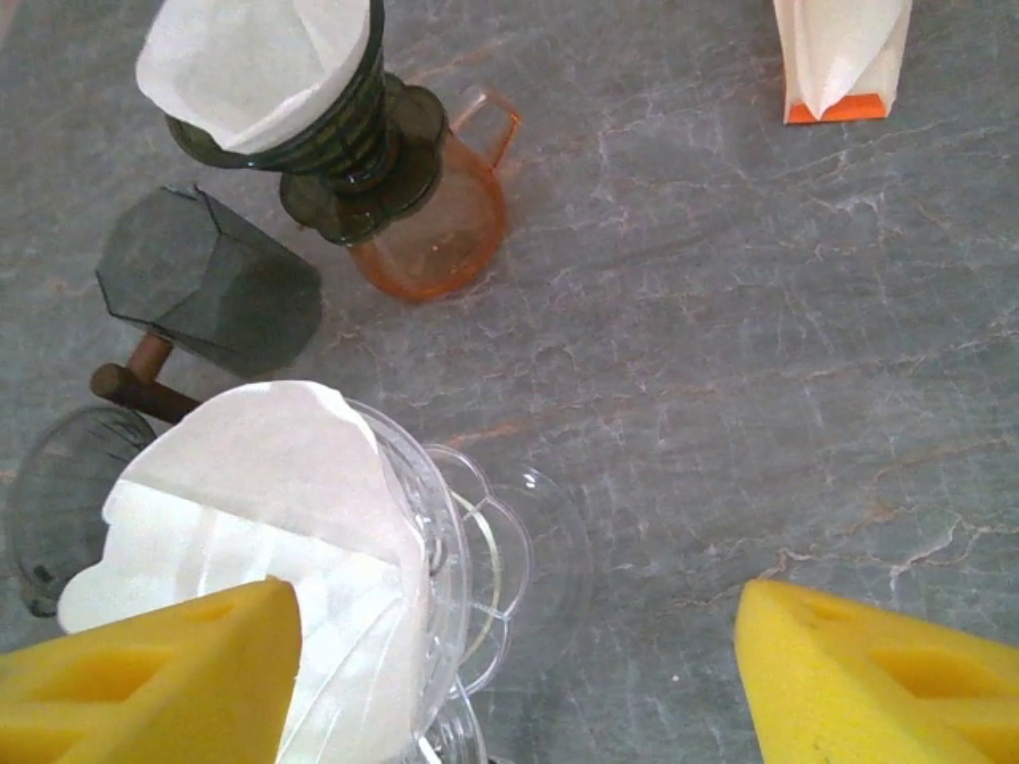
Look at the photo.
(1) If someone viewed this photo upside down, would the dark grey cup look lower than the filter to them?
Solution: yes
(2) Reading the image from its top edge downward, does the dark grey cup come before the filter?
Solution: yes
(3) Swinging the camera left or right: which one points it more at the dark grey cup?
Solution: left
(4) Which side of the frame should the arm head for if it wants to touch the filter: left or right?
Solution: left
